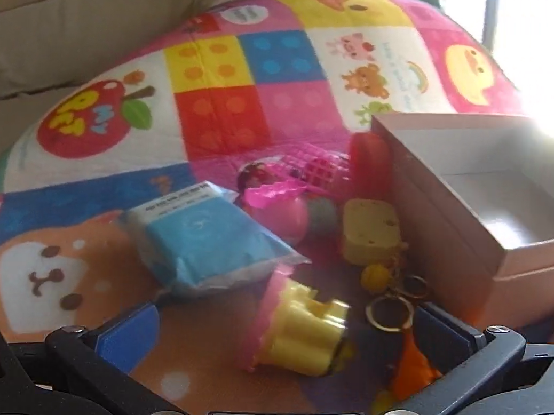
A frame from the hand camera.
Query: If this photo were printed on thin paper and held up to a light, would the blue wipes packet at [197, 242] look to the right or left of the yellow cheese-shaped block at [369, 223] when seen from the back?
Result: Right
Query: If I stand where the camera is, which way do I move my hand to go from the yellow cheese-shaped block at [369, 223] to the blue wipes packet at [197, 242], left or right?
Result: Left
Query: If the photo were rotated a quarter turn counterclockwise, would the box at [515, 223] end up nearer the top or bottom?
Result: Top
